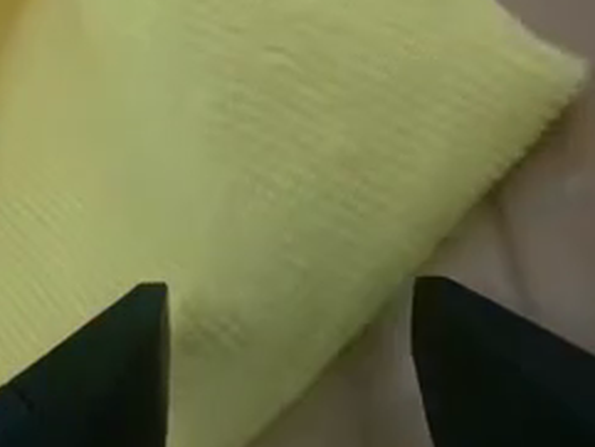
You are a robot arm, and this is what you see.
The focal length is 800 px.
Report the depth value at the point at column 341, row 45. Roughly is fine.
Maybe 11 centimeters.
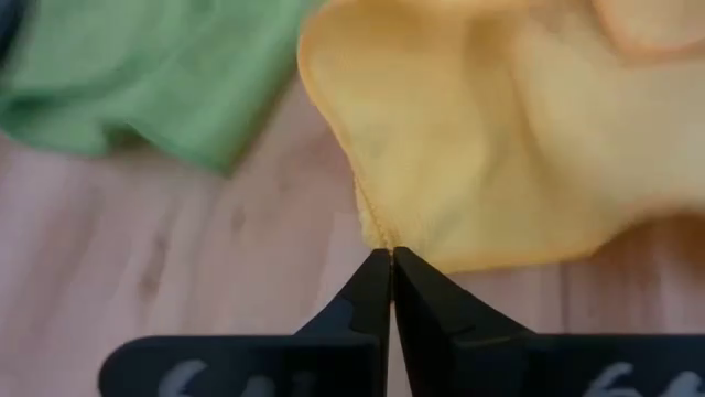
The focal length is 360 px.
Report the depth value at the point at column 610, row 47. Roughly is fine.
Maybe 17 centimeters.
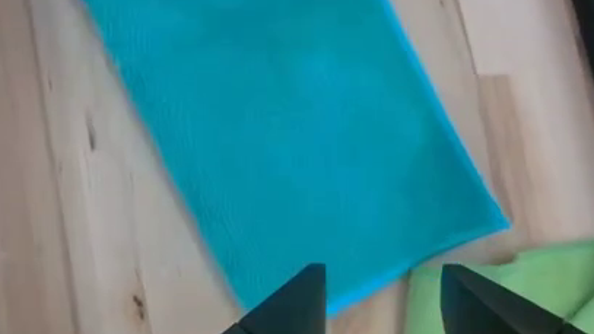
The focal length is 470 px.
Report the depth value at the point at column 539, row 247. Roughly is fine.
Maybe 26 centimeters.
